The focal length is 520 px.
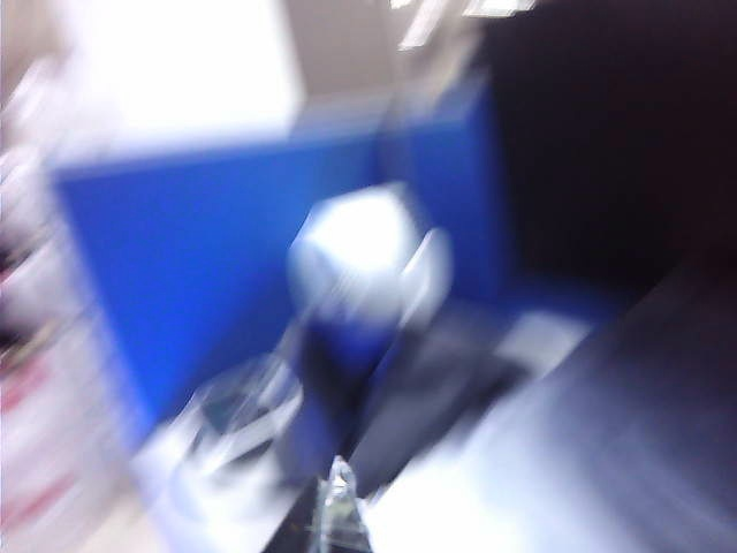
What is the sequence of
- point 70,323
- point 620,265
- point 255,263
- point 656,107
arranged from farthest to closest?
point 70,323, point 255,263, point 620,265, point 656,107

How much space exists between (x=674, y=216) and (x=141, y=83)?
1.908 m

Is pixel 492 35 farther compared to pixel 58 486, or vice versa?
pixel 58 486

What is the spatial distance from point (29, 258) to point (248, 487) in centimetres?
122.9

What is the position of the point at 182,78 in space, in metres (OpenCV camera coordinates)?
(-0.720, -0.733, 1.968)

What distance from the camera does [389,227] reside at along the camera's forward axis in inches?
30.88

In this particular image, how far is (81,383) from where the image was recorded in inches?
63.56

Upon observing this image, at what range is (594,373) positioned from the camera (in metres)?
0.385

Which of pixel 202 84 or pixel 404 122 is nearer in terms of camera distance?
pixel 404 122

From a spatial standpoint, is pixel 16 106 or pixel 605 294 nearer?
pixel 605 294

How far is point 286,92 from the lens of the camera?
2.163 meters

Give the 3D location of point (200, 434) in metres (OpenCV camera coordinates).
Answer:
(-0.238, 0.219, 0.720)

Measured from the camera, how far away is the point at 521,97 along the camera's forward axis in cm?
57.7

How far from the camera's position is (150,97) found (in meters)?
1.919

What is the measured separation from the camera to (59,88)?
1761mm

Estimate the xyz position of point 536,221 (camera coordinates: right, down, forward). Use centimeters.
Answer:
(19.3, -6.4, 62.7)

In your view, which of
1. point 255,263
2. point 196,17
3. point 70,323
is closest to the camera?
point 255,263

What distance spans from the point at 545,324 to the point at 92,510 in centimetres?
158.4

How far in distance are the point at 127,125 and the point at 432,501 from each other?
1.916 meters

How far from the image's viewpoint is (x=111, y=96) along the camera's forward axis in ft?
6.074

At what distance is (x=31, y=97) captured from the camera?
1719 mm

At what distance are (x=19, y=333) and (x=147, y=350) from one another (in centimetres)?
100.3

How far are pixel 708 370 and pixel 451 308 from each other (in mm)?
746
